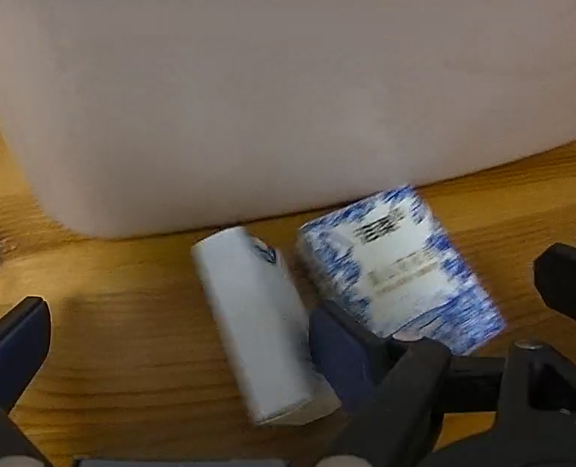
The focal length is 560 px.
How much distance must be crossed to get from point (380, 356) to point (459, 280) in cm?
7.9

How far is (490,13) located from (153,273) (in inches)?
5.45

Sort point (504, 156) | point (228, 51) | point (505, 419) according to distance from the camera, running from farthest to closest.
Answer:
point (504, 156) → point (228, 51) → point (505, 419)

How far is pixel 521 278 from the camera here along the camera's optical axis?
211 millimetres

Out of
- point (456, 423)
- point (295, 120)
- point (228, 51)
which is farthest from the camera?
point (456, 423)

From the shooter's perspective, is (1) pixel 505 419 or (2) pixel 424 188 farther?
(2) pixel 424 188

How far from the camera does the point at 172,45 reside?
113mm

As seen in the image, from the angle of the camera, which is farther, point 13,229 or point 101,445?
point 13,229

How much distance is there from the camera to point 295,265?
199 mm

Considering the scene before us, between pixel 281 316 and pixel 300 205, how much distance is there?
0.05 m

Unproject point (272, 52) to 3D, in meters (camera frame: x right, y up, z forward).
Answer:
(-0.003, 0.042, 0.124)

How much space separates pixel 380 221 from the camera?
0.620ft

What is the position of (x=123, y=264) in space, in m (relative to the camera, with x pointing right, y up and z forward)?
(-0.058, -0.012, 0.193)

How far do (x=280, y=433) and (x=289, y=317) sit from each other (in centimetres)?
3.8

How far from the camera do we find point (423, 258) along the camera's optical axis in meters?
0.18

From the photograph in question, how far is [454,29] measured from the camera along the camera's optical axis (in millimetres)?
135

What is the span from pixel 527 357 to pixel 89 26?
0.11 m

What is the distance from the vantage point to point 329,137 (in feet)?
0.53

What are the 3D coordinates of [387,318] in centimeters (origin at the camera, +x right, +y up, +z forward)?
(3.1, -2.6, 17.0)

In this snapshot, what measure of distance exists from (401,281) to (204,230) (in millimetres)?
74

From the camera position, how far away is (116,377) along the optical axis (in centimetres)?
17.0

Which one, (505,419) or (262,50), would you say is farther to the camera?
(262,50)

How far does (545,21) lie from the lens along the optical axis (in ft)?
0.47
